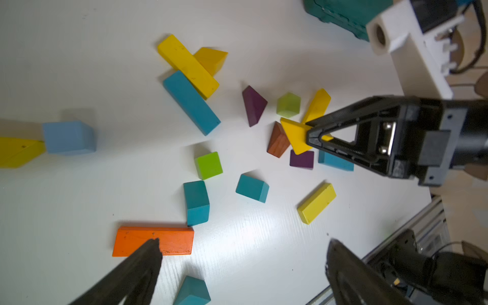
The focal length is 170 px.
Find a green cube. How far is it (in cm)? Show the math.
Position in the image: (209, 167)
Endpoints: (197, 169), (219, 162)
Size in the image = sqrt((219 - 197)^2 + (169 - 162)^2) = 23 px
Physical size: about 3.1 cm
Distance = focal length * physical size / size in the image = 170 * 3.1 / 23 = 22.9 cm
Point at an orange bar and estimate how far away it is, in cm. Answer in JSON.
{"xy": [175, 237], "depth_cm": 22.1}
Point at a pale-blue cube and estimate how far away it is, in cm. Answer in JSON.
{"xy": [68, 137], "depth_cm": 17.5}
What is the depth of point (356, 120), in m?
0.17
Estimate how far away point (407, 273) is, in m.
0.36
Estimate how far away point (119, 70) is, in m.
0.22
